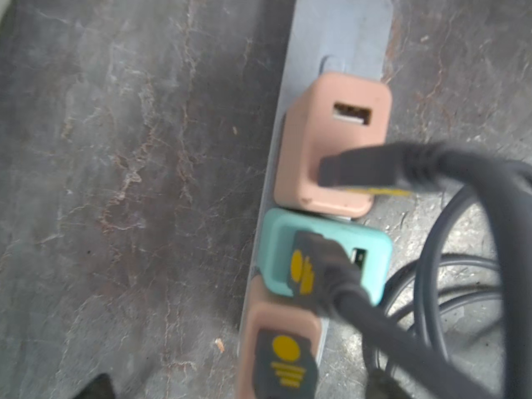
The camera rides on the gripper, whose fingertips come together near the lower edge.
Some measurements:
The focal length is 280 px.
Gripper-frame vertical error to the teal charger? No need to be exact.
up by 44 millimeters
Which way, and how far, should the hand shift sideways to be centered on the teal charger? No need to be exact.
right by 42 millimeters
